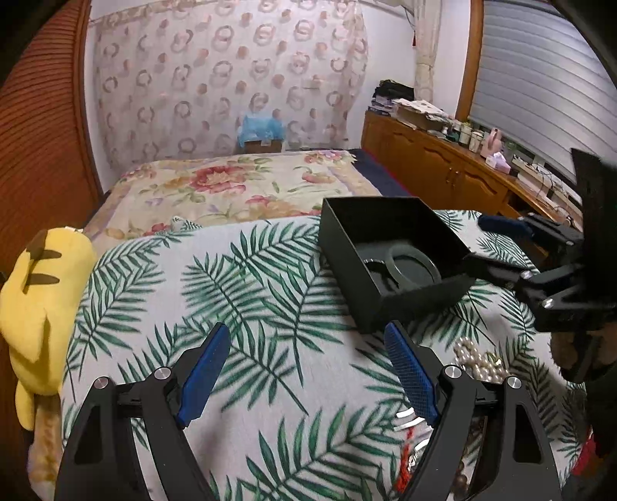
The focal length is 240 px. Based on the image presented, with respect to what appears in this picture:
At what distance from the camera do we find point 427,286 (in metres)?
0.161

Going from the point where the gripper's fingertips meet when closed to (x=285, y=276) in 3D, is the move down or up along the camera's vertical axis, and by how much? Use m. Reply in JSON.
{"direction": "up", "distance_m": 0.021}

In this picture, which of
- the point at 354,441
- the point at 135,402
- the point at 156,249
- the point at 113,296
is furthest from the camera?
the point at 156,249

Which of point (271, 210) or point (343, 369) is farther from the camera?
point (271, 210)

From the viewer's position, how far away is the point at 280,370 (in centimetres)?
16.4

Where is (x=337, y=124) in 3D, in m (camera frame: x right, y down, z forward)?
(0.258, -1.237, 1.861)

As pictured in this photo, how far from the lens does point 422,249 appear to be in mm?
269

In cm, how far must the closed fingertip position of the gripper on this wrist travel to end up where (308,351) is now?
5.9

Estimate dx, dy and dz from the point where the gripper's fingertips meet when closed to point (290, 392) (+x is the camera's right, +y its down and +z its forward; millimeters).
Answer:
(-13, 59, 22)

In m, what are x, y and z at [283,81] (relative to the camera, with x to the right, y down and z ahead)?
(-0.200, -1.463, 1.504)

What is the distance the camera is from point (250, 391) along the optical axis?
0.149m

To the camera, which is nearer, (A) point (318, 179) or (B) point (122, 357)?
(B) point (122, 357)

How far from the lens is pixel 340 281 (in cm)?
21.9

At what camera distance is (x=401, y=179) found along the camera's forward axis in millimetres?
1701

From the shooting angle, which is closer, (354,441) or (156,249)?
(354,441)

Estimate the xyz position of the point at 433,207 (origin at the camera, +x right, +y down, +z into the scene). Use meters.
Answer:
(0.866, -0.382, 1.450)

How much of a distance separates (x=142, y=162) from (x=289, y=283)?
207.3 centimetres

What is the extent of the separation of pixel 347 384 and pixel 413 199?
8.68 inches

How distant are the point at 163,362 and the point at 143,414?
12.8cm

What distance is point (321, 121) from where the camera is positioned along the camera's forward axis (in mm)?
1815

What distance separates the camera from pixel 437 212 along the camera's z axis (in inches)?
14.01

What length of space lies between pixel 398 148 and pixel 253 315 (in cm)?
189.7

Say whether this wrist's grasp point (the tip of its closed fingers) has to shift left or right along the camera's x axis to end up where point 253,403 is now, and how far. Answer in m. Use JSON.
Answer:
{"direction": "left", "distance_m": 0.038}

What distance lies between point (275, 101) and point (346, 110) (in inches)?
25.10

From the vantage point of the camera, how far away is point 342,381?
16.1 cm

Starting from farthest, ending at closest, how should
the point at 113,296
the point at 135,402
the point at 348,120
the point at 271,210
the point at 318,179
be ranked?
1. the point at 348,120
2. the point at 318,179
3. the point at 271,210
4. the point at 113,296
5. the point at 135,402

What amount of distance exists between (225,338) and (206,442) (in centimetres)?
9.0
